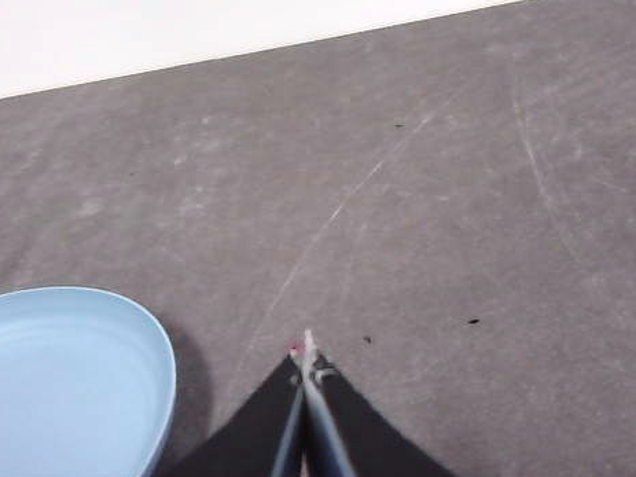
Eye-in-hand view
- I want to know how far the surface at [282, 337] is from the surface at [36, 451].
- It's about 4.9 inches.
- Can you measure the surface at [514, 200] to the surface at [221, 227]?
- About 7.5 inches apart.
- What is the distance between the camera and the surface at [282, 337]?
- 12.6 inches or so.
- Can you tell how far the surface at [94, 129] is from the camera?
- 24.2 inches or so.
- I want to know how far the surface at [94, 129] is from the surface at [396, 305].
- Looks like 16.4 inches.
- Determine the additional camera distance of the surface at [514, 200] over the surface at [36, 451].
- Close to 4.5 inches.
